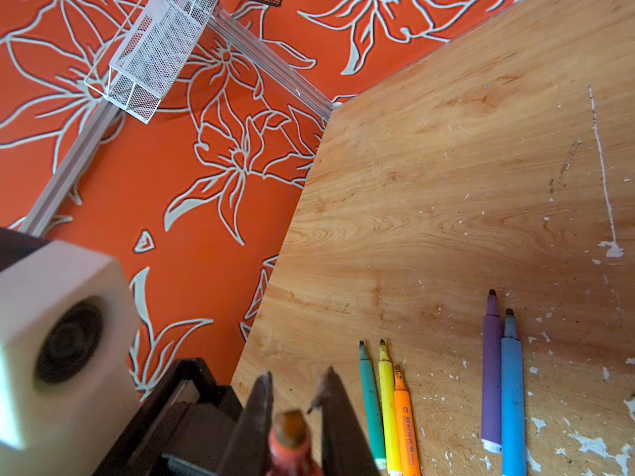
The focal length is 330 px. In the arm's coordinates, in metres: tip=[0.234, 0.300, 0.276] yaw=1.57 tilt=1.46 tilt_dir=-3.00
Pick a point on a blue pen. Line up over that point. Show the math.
Blue pen: at (512, 351)
Going straight down, the gripper lands at: (294, 390)
Error right in the image ≈ -0.023 m, ignoring height (the point only appears right of the landing spot because of the viewpoint)
Error up in the image ≈ 0.104 m
Image right, in the arm's axes = (cos(yaw), sin(yaw)) = (cos(1.57), sin(1.57)) = (0.001, 1.000)
Image up, in the arm's axes = (-sin(yaw), cos(yaw)) = (-1.000, 0.001)
Move = error right × image right + error up × image up = -0.023 × (0.001, 1.000) + 0.104 × (-1.000, 0.001) = (-0.104, -0.023) m
New position = tip + move = (0.234, 0.300) + (-0.104, -0.023) = (0.130, 0.277) m
Distance to move = √((-0.104)² + (-0.023)²) = 0.107 m
Lined up before the move (within 0.02 m)? 0.107 ≥ 0.02, so no
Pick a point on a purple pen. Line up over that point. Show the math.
Purple pen: at (492, 320)
Going straight down, the gripper lands at: (294, 390)
Error right in the image ≈ -0.025 m, ignoring height (the point only appears right of the landing spot because of the viewpoint)
Error up in the image ≈ 0.132 m
Image right, in the arm's axes = (cos(yaw), sin(yaw)) = (cos(1.57), sin(1.57)) = (0.001, 1.000)
Image up, in the arm's axes = (-sin(yaw), cos(yaw)) = (-1.000, 0.001)
Move = error right × image right + error up × image up = -0.025 × (0.001, 1.000) + 0.132 × (-1.000, 0.001) = (-0.132, -0.025) m
New position = tip + move = (0.234, 0.300) + (-0.132, -0.025) = (0.102, 0.275) m
Distance to move = √((-0.132)² + (-0.025)²) = 0.134 m
Lined up before the move (within 0.02 m)? 0.134 ≥ 0.02, so no
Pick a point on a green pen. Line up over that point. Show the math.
Green pen: at (373, 415)
Going straight down, the gripper lands at: (294, 390)
Error right in the image ≈ -0.179 m, ignoring height (the point only appears right of the landing spot because of the viewpoint)
Error up in the image ≈ 0.107 m, ignoring height (the point only appears below the landing spot because of the viewpoint)
Image right, in the arm's axes = (cos(yaw), sin(yaw)) = (cos(1.57), sin(1.57)) = (0.001, 1.000)
Image up, in the arm's axes = (-sin(yaw), cos(yaw)) = (-1.000, 0.001)
Move = error right × image right + error up × image up = -0.179 × (0.001, 1.000) + 0.107 × (-1.000, 0.001) = (-0.107, -0.179) m
New position = tip + move = (0.234, 0.300) + (-0.107, -0.179) = (0.127, 0.121) m
Distance to move = √((-0.107)² + (-0.179)²) = 0.209 m
Lined up before the move (within 0.02 m)? 0.209 ≥ 0.02, so no
